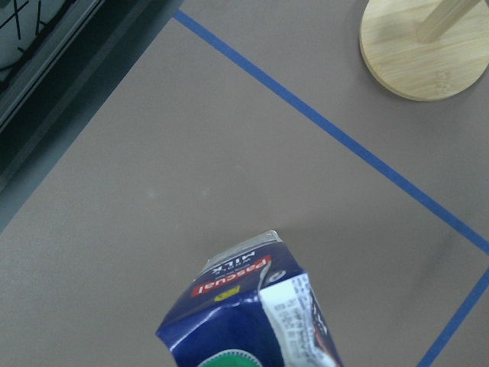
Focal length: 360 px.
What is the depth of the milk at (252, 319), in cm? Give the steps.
True span ≈ 6.7 cm
Opposite edges: (169, 352), (314, 295)
Span in pixels = √((314 − 169)² + (352 − 295)²) = 156 px
Distance = focal length × true span / span in pixels = 360 × 6.7 / 156 = 15.5 cm
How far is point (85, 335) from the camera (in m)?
0.335
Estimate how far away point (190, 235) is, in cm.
33.9
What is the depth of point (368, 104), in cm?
34.3
